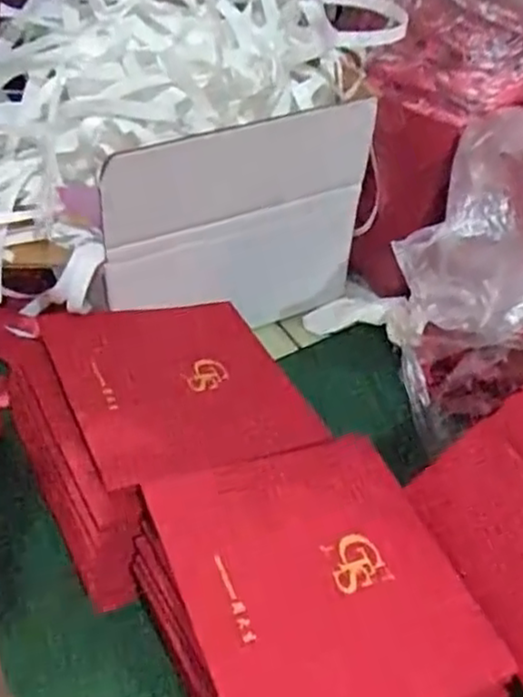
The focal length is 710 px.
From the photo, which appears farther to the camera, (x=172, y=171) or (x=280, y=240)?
(x=280, y=240)

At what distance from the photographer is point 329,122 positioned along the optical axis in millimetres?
436

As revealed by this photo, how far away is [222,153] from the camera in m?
0.41

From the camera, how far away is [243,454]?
390 millimetres

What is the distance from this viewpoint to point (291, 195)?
1.529 feet

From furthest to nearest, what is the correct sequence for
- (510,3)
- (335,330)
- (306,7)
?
(335,330) > (510,3) > (306,7)

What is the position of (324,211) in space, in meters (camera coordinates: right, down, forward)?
(0.044, -0.095, 0.490)

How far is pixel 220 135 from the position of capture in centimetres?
40.2

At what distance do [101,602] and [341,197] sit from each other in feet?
0.97

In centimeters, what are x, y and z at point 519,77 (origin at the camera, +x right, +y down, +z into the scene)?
(17.6, -18.5, 47.9)

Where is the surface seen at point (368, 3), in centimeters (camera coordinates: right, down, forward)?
(7.5, -24.3, 48.7)

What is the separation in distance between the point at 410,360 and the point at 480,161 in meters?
0.15

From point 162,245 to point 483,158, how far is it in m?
0.20

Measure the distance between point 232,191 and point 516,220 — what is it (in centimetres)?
17.1

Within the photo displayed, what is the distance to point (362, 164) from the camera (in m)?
0.47

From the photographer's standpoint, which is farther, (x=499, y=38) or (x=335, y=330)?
(x=335, y=330)

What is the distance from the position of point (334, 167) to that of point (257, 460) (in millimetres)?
200

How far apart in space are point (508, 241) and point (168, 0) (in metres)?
0.26

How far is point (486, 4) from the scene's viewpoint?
18.40 inches

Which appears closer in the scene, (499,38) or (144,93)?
(144,93)

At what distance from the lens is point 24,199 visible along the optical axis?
40.5 centimetres

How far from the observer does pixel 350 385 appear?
53.9 cm

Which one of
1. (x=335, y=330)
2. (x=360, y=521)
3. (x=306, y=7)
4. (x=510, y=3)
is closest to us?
(x=360, y=521)
